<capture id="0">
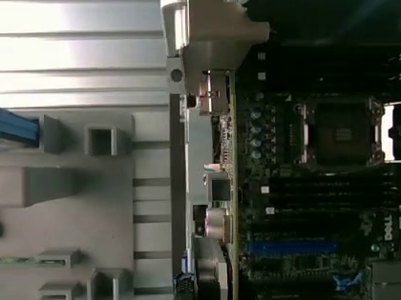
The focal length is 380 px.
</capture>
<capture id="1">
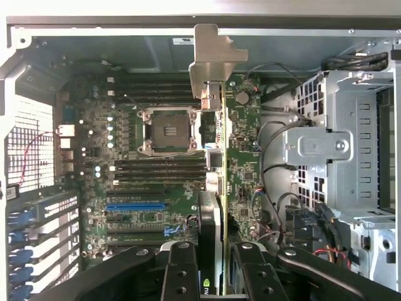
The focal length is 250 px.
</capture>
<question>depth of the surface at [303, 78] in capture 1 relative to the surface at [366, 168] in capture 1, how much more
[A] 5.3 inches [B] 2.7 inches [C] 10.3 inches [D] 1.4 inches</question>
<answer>B</answer>
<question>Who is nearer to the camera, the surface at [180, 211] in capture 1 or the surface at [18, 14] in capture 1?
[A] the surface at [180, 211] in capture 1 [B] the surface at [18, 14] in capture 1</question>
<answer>B</answer>
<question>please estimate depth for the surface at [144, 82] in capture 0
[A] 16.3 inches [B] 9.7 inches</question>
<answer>A</answer>
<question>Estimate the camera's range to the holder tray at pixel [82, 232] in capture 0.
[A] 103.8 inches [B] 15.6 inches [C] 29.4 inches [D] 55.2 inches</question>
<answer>B</answer>
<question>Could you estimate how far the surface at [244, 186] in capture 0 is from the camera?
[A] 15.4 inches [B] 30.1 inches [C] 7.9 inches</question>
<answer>A</answer>
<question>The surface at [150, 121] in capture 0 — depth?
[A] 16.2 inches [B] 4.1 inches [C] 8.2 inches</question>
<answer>A</answer>
